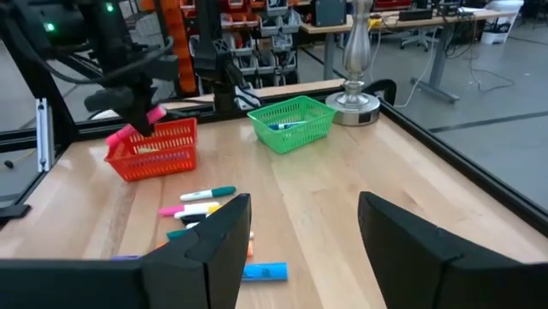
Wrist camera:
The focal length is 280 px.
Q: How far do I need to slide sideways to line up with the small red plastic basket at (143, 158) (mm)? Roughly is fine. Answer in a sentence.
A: The left/right displacement of the small red plastic basket relative to the tool tip is 233 millimetres left.
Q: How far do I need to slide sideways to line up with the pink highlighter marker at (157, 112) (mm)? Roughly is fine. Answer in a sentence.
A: The left/right displacement of the pink highlighter marker at (157, 112) relative to the tool tip is 205 millimetres left.
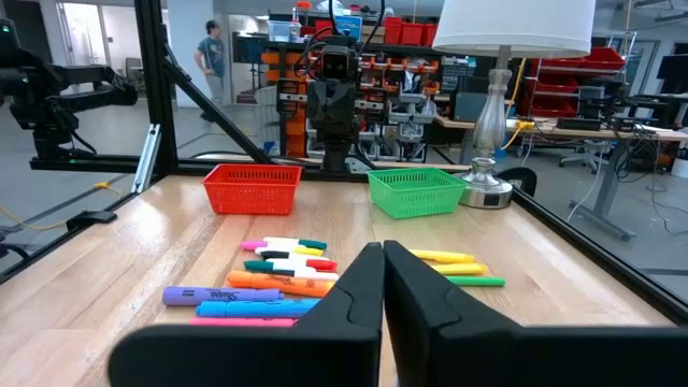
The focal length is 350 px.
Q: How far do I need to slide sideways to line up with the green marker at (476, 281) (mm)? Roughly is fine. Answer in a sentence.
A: The left/right displacement of the green marker at (476, 281) relative to the tool tip is 143 millimetres right.
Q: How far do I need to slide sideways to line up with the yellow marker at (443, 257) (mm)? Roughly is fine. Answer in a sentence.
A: The left/right displacement of the yellow marker at (443, 257) relative to the tool tip is 117 millimetres right.
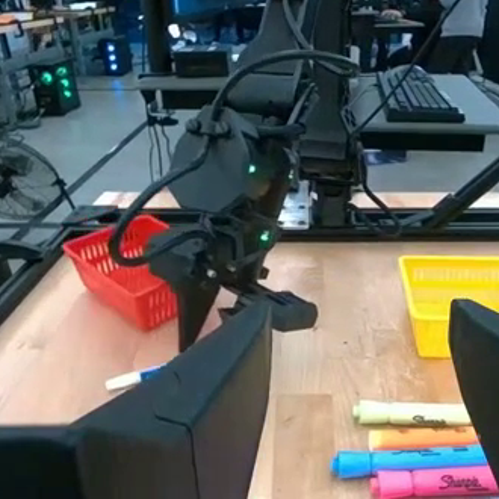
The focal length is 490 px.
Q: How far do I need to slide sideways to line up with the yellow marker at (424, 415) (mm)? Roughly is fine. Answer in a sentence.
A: The left/right displacement of the yellow marker at (424, 415) relative to the tool tip is 81 millimetres right.
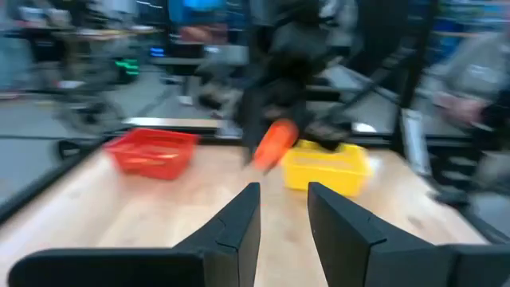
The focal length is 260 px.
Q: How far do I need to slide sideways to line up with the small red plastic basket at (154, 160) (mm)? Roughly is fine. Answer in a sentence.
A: The left/right displacement of the small red plastic basket relative to the tool tip is 205 millimetres left.
